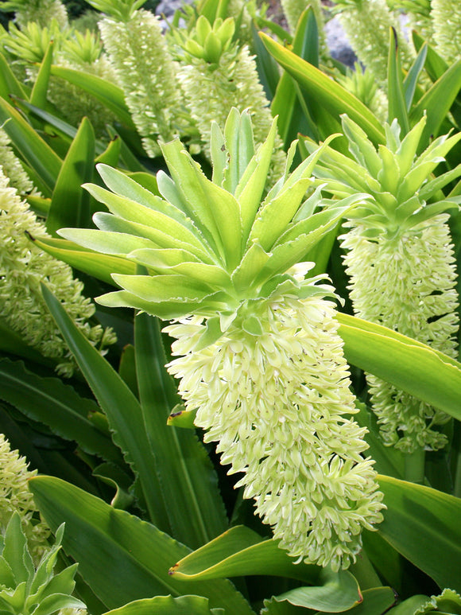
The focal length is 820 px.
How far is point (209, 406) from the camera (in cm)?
40.6
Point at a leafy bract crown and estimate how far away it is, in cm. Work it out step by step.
Location: (210, 228)
Opposite edges: (62, 235), (362, 195)
Apparent size = sqrt((362 - 62)^2 + (235 - 195)^2) = 303 px
Actual size ≈ 15.0 cm
Depth = focal length * actual size / apparent size = 820 * 15.0 / 303 = 40.6 cm
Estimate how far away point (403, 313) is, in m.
0.52
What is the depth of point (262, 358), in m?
0.39
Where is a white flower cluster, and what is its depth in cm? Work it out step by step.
Location: (284, 425)
Opposite edges: (237, 320), (349, 563)
Apparent size = sqrt((349 - 237)^2 + (563 - 320)^2) = 268 px
Actual size ≈ 13.4 cm
Depth = focal length * actual size / apparent size = 820 * 13.4 / 268 = 41.0 cm
